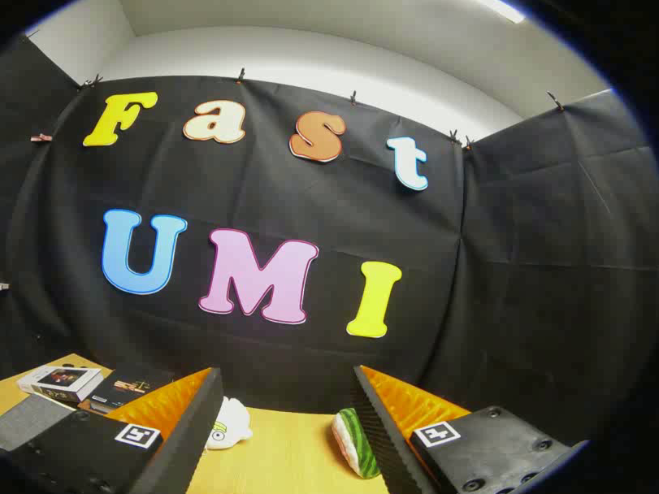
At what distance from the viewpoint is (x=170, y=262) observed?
769 millimetres

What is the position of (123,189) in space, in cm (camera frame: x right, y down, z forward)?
(-75.0, -26.4, 75.6)

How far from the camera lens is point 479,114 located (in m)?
1.368

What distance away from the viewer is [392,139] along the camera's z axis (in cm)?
107.0

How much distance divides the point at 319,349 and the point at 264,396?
0.922 feet

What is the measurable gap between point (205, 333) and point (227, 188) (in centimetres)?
57.1

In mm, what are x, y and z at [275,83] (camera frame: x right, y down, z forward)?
(-212, -863, 981)

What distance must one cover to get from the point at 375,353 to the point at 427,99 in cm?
153.7

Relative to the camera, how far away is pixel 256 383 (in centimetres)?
77.9

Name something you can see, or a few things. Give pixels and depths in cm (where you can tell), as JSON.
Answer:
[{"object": "grey fabric storage box", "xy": [23, 422]}, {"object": "green striped watermelon-like toy", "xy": [357, 444], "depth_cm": 42.4}, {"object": "dark box", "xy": [123, 388], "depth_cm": 40.3}, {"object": "white box", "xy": [59, 382]}, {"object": "white soft toy", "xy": [230, 426], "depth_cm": 44.1}, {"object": "wooden table", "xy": [285, 463]}]

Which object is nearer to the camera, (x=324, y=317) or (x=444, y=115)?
(x=324, y=317)

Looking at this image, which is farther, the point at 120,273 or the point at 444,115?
the point at 444,115

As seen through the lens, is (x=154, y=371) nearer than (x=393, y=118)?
Yes

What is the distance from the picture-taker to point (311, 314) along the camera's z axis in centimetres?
86.6

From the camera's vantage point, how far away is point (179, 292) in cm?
76.1

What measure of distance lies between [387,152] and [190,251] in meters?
0.887

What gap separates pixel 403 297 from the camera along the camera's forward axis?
96.6 cm

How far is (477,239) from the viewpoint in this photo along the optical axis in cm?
101.7
